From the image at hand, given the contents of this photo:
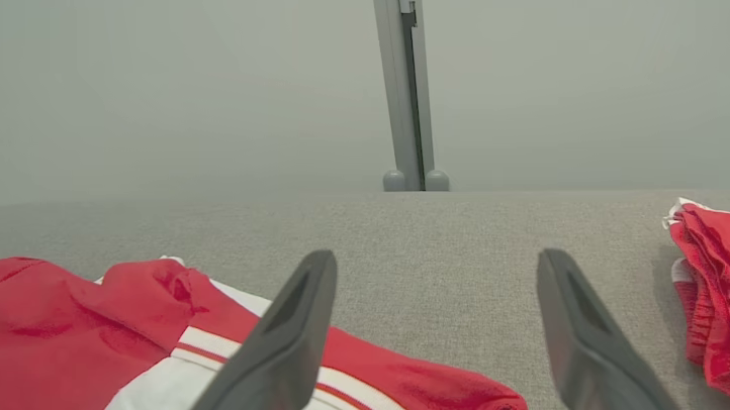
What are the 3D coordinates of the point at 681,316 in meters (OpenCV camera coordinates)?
(0.201, 0.071, 0.293)

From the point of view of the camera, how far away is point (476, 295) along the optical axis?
1.112 ft

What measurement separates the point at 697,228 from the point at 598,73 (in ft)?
1.516

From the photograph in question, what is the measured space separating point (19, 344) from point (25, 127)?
0.820 meters

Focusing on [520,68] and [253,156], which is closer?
[520,68]

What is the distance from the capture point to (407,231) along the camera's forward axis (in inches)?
16.85

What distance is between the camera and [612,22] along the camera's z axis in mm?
647

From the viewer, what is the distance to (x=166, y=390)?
0.251m

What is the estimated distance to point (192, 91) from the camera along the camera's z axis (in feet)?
2.855

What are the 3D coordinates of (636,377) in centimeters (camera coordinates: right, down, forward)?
(4.1, 2.6, 7.0)

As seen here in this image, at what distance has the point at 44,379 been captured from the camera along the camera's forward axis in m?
0.278

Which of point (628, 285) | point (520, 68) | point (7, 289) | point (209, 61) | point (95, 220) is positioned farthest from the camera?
point (209, 61)

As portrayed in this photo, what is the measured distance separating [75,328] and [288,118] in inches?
22.62

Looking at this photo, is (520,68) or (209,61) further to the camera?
(209,61)

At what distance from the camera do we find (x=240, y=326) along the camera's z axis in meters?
0.284

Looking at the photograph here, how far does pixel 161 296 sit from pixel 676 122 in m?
0.711

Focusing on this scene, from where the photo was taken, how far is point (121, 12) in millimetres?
834

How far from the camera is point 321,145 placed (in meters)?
0.860

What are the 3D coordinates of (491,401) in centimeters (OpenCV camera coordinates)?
(6.2, 9.8, 24.0)

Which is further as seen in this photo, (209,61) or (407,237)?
(209,61)

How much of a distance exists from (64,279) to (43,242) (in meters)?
0.208

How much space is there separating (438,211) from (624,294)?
0.612 ft

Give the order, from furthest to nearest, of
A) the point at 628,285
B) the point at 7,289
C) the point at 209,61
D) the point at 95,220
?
the point at 209,61
the point at 95,220
the point at 7,289
the point at 628,285
